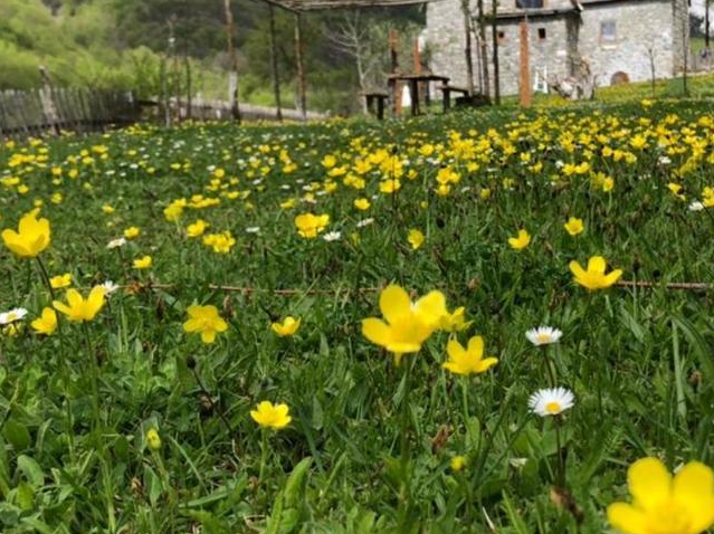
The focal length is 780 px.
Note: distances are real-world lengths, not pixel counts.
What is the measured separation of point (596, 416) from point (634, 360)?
326 millimetres

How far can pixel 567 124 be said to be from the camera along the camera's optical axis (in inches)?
254

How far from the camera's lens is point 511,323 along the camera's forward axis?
198 centimetres

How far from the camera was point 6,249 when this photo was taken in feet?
12.2

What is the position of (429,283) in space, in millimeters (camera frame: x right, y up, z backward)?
(221, -48, -2346)

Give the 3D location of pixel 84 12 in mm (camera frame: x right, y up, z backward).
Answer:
(-20855, 19879, -64054)

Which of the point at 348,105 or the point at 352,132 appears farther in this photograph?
the point at 348,105

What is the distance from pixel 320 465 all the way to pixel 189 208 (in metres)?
3.11

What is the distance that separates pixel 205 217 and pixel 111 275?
1.34 m

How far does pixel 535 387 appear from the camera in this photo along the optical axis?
5.32 feet

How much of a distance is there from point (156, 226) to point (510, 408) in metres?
3.10

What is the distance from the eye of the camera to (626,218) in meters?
2.73

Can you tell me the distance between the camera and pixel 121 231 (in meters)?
4.19

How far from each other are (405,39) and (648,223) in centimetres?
5010

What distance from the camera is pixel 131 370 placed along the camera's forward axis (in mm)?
1882

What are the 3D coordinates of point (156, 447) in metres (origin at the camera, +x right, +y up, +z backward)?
(-0.36, -0.33, -1.55)

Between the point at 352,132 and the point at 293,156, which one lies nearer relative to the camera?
the point at 293,156

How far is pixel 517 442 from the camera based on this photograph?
137 cm

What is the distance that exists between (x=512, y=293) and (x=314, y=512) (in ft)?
3.24

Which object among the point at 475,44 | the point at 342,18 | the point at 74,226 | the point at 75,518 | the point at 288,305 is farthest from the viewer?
the point at 342,18

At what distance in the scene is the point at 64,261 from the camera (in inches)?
132

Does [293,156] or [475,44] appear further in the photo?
[475,44]

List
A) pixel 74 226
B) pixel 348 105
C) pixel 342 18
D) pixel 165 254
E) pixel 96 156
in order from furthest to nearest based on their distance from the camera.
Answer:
1. pixel 342 18
2. pixel 348 105
3. pixel 96 156
4. pixel 74 226
5. pixel 165 254
